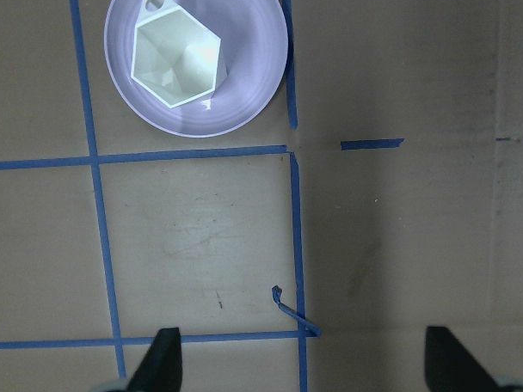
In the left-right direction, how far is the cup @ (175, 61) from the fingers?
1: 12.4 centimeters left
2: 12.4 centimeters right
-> 1: 12.4 centimeters left
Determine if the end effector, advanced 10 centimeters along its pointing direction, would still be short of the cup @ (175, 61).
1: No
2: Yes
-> 2: Yes
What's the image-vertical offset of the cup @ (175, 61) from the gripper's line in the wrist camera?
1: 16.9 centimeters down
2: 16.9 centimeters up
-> 2: 16.9 centimeters up
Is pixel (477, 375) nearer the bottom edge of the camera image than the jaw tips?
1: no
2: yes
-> 2: yes
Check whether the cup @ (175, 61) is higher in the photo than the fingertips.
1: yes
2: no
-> 1: yes
